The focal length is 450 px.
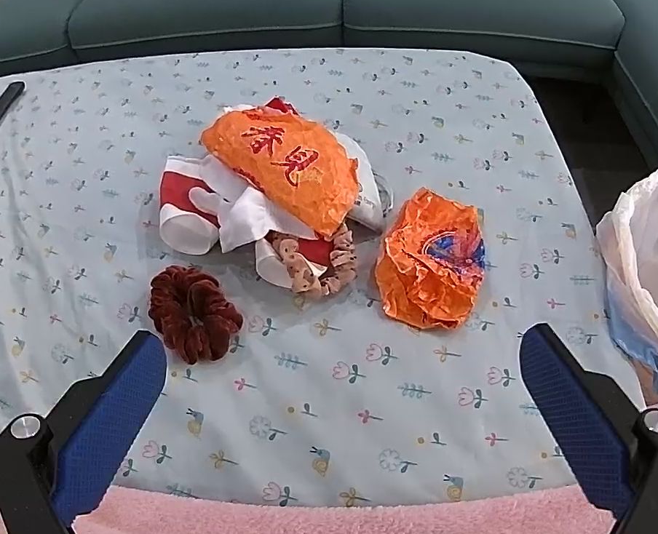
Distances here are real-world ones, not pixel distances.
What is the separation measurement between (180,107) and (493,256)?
417 millimetres

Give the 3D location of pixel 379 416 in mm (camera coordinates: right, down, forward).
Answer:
(37, 113, 324)

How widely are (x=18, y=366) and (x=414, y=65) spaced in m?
0.596

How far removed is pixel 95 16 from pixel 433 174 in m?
0.959

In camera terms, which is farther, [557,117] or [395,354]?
[557,117]

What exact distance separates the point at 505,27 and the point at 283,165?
792 millimetres

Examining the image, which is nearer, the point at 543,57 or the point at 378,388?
the point at 378,388

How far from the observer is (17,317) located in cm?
36.6

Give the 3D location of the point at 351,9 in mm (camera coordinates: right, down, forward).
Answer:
(48, -553, 855)

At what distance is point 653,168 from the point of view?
794mm

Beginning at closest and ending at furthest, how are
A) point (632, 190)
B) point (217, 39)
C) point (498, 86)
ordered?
point (632, 190) → point (498, 86) → point (217, 39)

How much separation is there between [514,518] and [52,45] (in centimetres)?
128.9

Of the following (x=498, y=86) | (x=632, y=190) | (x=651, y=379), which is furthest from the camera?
(x=498, y=86)

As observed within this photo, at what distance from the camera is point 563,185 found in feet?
1.429

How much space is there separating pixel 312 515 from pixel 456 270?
0.220m

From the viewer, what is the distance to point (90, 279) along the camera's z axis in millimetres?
390

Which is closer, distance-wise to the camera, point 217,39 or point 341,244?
point 341,244

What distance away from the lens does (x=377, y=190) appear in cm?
43.1

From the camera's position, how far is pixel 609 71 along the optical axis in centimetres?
88.6

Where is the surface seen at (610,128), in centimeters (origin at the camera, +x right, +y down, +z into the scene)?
(84.8, -38.8, 111.1)

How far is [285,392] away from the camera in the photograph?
0.336m

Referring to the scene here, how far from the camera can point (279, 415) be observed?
326mm

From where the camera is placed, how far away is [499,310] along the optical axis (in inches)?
14.40
